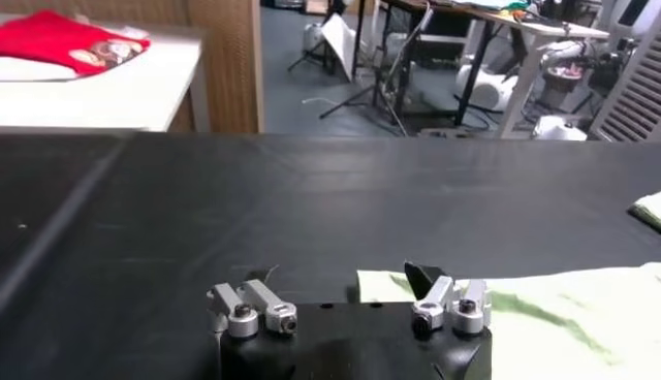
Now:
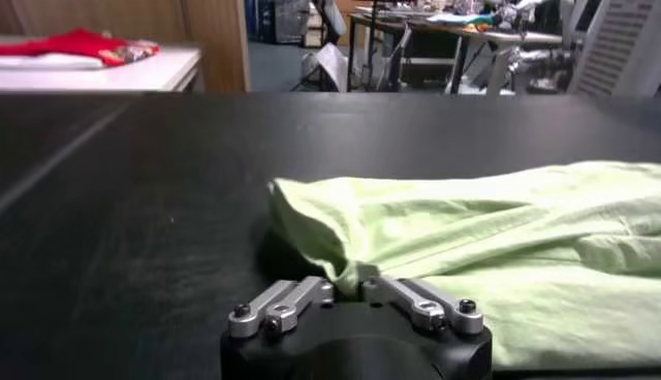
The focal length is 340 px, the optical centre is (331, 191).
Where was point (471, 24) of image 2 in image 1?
[505, 10]
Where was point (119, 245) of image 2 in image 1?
out of view
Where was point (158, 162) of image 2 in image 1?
[160, 331]
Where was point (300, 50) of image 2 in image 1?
[301, 17]
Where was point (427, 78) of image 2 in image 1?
[436, 58]
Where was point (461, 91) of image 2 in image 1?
[476, 82]
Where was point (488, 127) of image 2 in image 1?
[614, 217]
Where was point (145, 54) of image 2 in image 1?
[132, 53]
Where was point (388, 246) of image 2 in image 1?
out of view
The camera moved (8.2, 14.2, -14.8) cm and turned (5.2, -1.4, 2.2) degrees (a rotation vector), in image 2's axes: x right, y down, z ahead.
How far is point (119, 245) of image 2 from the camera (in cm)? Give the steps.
In image 1: out of view, so can't triangulate
Depth ≈ 24.3 cm
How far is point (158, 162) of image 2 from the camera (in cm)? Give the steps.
In image 1: (160, 331)
Lens distortion: small
With the camera's turn undone = (160, 331) rotated by (-5.2, 1.4, -2.2) degrees = (169, 373)
Disparity in y = 373 - 162 = 211 px
Pixels from centre = 373 - 191 = 182 px
Depth = (focal length · move down - pixels from centre · move ahead) / disparity = (340 · 14.2 - 182 · (-14.8)) / 211 = (4828 - (-2693.6)) / 211 = 7521.6 / 211 = 35.6 cm
